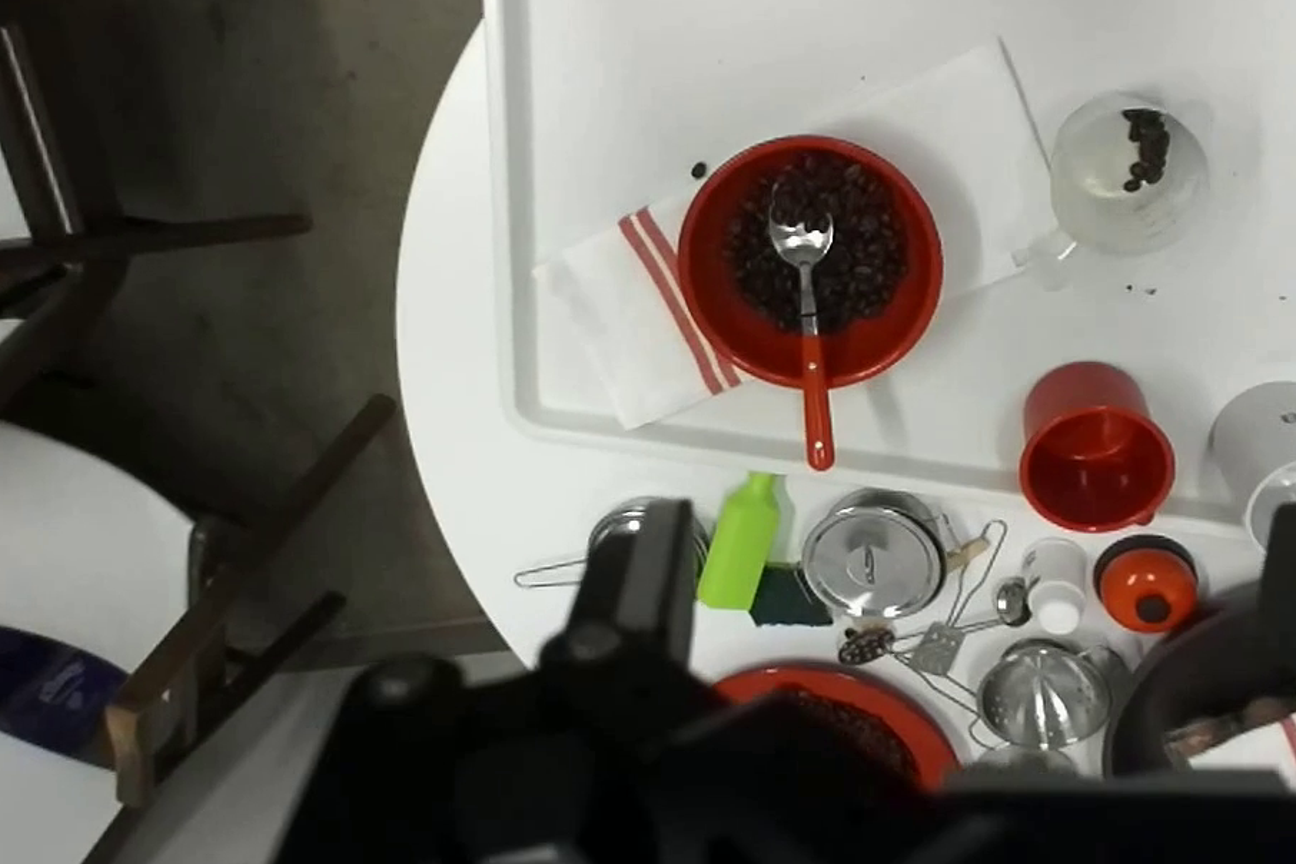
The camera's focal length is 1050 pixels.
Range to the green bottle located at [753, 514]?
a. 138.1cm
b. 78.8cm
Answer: b
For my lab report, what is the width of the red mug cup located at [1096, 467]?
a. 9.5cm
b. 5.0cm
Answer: a
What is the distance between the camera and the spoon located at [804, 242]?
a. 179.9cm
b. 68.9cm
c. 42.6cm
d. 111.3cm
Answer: b
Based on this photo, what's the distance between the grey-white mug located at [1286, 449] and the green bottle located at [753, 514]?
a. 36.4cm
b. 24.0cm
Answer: a
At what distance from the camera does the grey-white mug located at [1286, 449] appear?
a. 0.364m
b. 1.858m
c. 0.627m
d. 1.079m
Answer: c
